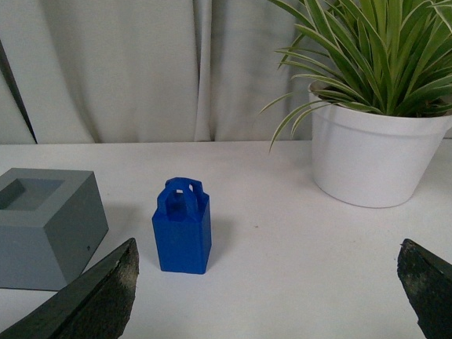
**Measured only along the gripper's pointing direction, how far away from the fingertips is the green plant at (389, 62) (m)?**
0.295

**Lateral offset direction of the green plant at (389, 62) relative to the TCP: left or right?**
right

